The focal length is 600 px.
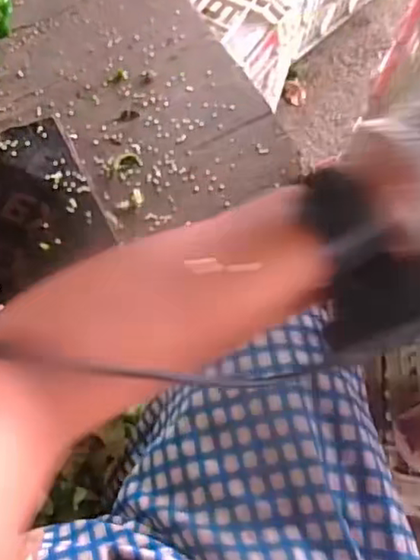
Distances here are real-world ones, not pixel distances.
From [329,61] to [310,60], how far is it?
3.4 centimetres

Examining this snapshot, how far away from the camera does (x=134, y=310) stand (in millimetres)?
277

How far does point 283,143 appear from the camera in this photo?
706 millimetres

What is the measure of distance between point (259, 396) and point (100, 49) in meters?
0.470

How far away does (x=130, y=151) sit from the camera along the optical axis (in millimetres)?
672

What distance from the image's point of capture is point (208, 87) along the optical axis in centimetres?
71.0

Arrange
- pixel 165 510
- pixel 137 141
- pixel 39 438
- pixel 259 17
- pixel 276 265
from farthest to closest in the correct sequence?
pixel 259 17 → pixel 137 141 → pixel 165 510 → pixel 276 265 → pixel 39 438

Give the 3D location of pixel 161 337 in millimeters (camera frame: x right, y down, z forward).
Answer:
(-23, 27, 282)

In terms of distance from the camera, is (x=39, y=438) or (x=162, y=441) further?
(x=162, y=441)

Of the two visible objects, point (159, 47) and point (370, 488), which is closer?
point (370, 488)

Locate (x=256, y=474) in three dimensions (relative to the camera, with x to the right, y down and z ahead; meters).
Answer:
(0.032, 0.145, 0.461)

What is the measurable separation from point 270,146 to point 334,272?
422 mm

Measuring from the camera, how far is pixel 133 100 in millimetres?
698

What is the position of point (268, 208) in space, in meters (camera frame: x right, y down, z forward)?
(0.026, -0.035, 0.300)

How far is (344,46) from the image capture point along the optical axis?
3.872 feet

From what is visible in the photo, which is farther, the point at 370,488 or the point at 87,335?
the point at 370,488

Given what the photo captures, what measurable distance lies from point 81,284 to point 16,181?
1.306ft

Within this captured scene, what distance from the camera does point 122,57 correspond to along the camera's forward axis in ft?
2.346

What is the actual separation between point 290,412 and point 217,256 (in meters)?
0.212

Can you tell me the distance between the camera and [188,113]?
69.7 cm

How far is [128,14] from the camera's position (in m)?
0.739

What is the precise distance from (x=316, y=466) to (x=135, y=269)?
240 mm

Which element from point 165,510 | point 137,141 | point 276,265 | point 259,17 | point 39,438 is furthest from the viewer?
point 259,17
